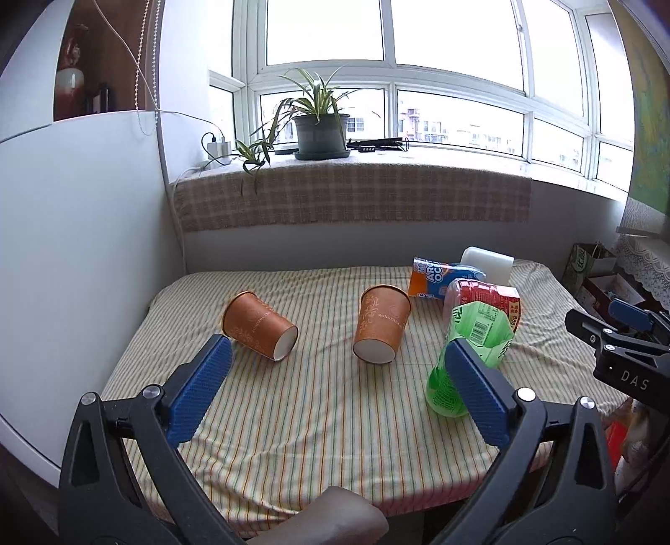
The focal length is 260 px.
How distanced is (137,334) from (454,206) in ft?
2.326

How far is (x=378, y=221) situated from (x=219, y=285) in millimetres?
366

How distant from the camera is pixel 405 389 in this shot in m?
0.266

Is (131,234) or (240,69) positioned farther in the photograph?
(240,69)

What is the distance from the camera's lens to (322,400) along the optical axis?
0.258 meters

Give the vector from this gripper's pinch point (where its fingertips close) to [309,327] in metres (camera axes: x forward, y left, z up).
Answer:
(0.237, 0.038, -0.054)

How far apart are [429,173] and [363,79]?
83.1 centimetres

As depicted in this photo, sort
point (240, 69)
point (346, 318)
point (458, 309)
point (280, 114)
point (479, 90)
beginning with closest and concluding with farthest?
point (458, 309), point (346, 318), point (280, 114), point (240, 69), point (479, 90)

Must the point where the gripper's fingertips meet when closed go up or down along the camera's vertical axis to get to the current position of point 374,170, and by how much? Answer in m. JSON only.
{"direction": "up", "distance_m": 0.238}

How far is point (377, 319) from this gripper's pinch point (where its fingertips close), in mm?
172

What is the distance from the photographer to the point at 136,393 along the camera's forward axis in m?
0.236

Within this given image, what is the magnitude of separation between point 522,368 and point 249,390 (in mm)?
354

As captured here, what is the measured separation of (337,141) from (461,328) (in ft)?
1.746

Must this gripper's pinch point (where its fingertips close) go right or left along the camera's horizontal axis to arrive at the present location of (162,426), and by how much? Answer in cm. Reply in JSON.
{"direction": "left", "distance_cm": 4.9}

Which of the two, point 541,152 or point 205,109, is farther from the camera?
point 541,152

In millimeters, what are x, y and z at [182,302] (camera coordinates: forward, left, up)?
(419, 287, -68)

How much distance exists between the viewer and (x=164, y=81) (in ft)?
1.322

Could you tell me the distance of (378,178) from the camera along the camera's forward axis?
1.720 feet

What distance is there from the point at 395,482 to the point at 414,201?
0.525 metres

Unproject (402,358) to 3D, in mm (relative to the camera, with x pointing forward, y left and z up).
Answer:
(308, -85, -117)

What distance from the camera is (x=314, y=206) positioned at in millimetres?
554

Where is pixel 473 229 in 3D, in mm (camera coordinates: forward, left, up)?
(577, -344, 92)

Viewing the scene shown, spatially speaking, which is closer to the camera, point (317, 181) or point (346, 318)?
point (346, 318)

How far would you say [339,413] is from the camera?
0.243 meters

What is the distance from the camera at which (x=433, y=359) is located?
11.84 inches

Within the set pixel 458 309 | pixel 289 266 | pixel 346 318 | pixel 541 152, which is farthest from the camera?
pixel 541 152

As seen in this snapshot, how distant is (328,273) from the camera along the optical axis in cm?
49.0
